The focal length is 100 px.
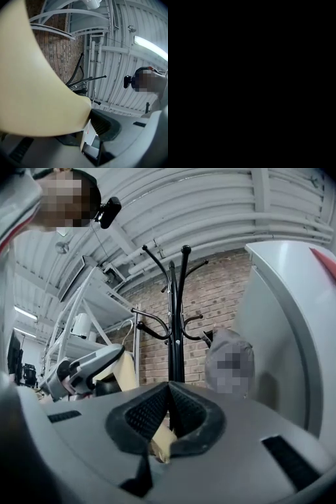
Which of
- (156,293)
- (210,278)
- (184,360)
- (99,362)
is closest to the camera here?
(99,362)

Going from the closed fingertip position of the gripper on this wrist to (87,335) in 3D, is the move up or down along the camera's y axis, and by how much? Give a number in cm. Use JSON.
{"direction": "up", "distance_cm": 5.8}

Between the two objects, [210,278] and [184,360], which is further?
[210,278]

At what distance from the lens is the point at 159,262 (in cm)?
34.9

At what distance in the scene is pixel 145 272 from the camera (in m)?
1.44

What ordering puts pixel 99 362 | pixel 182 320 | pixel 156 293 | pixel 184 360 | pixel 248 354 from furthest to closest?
pixel 156 293 → pixel 184 360 → pixel 182 320 → pixel 248 354 → pixel 99 362

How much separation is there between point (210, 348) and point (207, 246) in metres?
1.32

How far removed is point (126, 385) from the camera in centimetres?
13.9

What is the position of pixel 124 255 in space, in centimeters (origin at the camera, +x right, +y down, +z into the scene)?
(-63.2, -117.9, 113.2)

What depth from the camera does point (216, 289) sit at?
867mm

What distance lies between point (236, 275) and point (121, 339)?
153.0 cm

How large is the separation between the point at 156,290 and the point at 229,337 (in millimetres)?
1212

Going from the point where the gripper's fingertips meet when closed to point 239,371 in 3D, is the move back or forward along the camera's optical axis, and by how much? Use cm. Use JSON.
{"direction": "forward", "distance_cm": 8.0}

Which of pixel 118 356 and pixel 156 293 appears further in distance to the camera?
pixel 156 293

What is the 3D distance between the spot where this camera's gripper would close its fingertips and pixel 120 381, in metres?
0.08

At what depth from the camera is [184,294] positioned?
1.01 meters

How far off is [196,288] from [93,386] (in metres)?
1.11

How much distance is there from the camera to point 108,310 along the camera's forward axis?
94.9 cm

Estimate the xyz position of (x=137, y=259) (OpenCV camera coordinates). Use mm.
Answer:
(-438, -1127, 1215)

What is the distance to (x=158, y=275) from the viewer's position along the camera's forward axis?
1.33m

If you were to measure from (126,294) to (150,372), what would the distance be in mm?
1325

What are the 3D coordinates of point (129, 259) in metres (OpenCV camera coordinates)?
(-0.482, -0.964, 1.020)

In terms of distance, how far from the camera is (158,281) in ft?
4.18

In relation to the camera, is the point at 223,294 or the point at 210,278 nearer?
the point at 223,294

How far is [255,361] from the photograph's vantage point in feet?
1.09

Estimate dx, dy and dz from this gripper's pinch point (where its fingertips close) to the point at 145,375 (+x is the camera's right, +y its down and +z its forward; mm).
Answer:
(-208, 330, 798)

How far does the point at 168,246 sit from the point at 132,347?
52.34 inches
